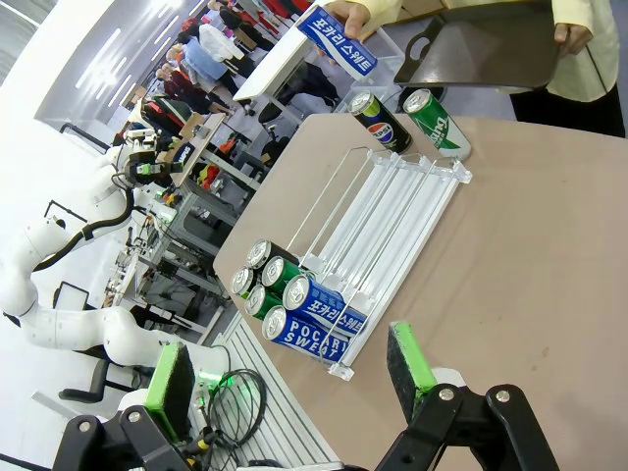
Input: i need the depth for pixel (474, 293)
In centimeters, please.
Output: From the lens, pixel (474, 293) is about 43.8 centimeters away.
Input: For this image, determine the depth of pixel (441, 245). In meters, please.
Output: Looking through the camera, pixel (441, 245) is about 0.516 meters away.
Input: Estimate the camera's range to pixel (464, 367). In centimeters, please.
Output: Relative to the camera, pixel (464, 367) sits at a depth of 40.0 centimeters.
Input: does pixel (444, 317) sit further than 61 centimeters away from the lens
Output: no
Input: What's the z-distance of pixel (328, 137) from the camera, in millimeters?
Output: The camera sees pixel (328, 137) at a depth of 948 millimeters.
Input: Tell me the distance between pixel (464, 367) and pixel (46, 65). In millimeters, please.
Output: The vector from pixel (464, 367) to pixel (46, 65) has a length of 4681 millimeters.
